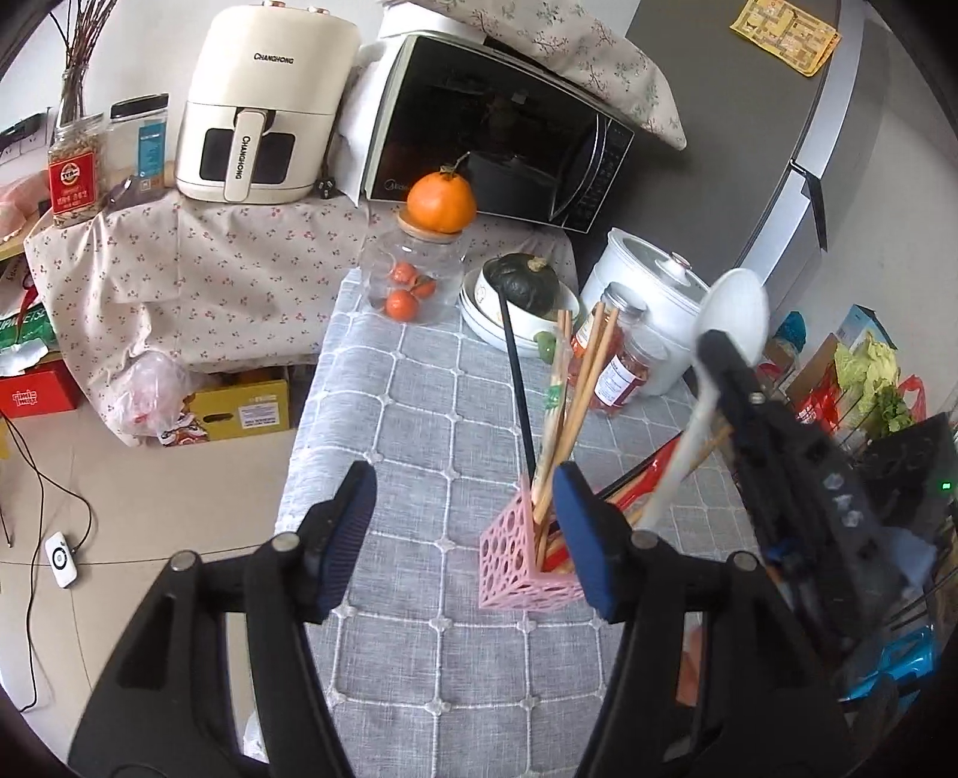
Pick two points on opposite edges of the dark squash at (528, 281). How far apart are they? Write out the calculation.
True size ≈ 10.1 cm
Edges: (492, 260), (556, 298)
Size in pixels = √((556 − 492)² + (298 − 260)²) = 74 px
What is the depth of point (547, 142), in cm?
48.7
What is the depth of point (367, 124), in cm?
39.1
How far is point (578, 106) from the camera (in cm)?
44.7
